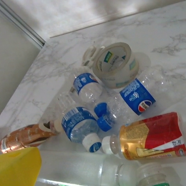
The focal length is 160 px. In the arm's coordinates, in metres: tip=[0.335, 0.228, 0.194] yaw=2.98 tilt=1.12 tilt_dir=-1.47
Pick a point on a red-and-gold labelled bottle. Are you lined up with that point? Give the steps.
Red-and-gold labelled bottle: at (154, 137)
Where the gripper would land if it went straight down: (170, 184)
Offset right in the picture: about -0.006 m
Offset up in the picture: about 0.054 m
Picture right, in the arm's axes = (cos(yaw), sin(yaw)) = (cos(2.98), sin(2.98)) = (-0.987, 0.161)
Picture up, in the arm's axes = (-sin(yaw), cos(yaw)) = (-0.161, -0.987)
Move = offset right * picture right + offset up * picture up = -0.006 * (-0.987, 0.161) + 0.054 * (-0.161, -0.987) = (-0.003, -0.054) m
Target = tip + move = (0.335, 0.228) + (-0.003, -0.054) = (0.332, 0.174) m
Length of the move = sqrt((-0.003)^2 + (-0.054)^2) = 0.054 m
Lined up (within 0.02 m)? 0.054 >= 0.02, so no
